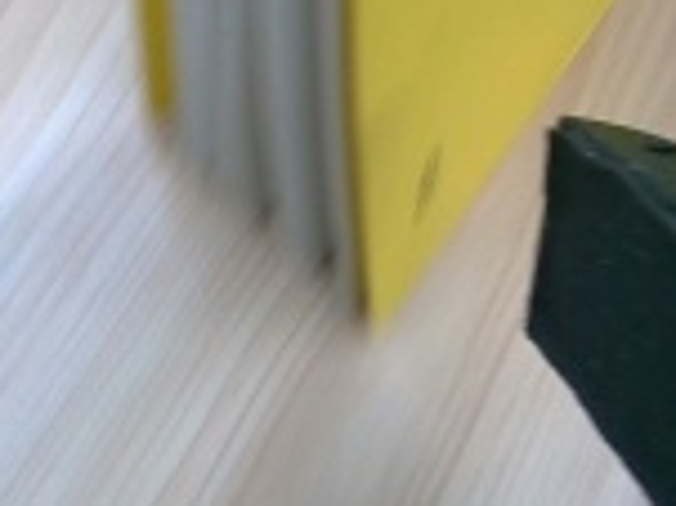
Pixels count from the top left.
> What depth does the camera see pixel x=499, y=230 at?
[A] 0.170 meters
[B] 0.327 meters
A
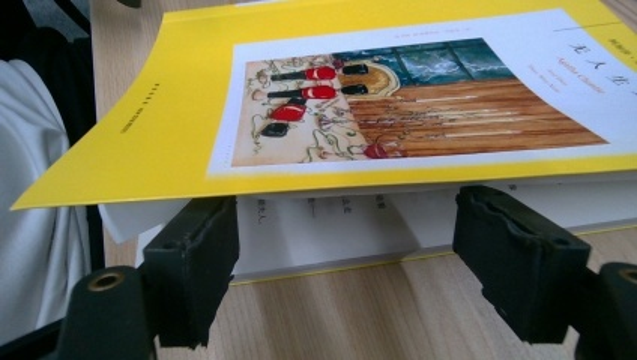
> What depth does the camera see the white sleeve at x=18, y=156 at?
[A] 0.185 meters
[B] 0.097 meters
A
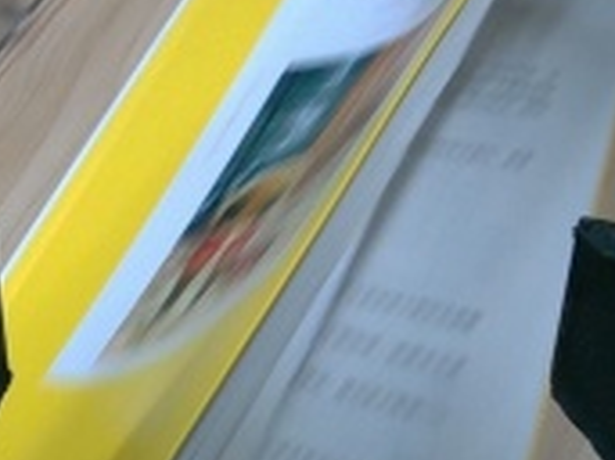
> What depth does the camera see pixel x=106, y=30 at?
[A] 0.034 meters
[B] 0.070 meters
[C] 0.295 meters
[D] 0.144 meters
C
